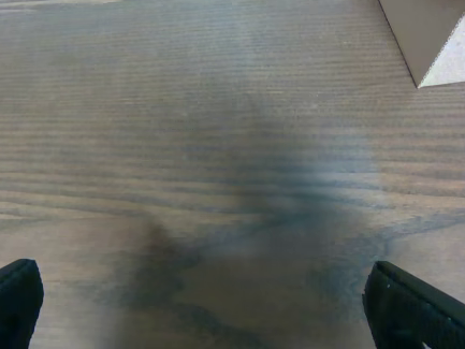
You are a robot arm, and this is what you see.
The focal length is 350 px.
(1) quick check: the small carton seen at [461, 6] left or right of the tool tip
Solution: right
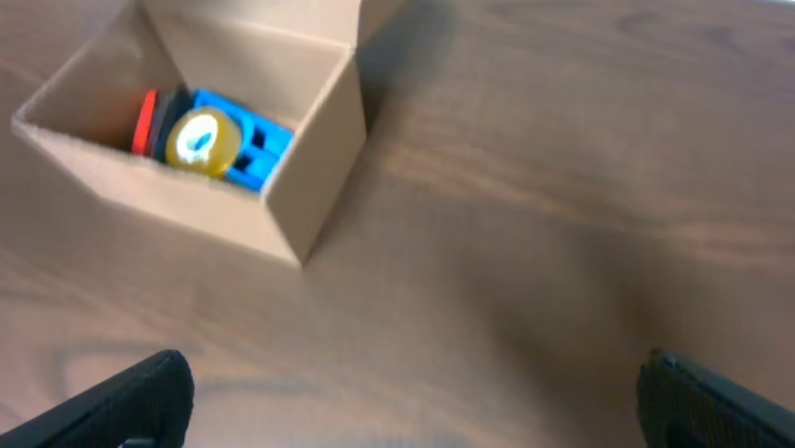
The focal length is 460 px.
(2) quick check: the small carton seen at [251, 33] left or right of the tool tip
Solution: left
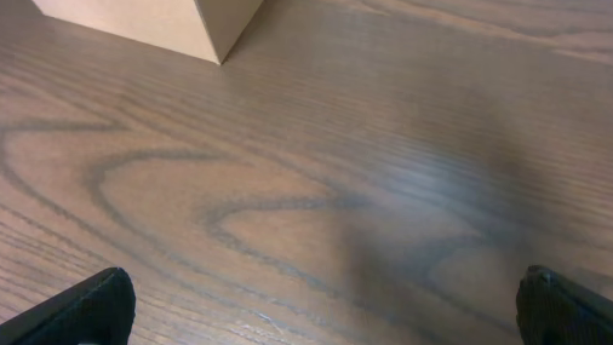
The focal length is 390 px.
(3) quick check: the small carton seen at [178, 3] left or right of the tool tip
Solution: left
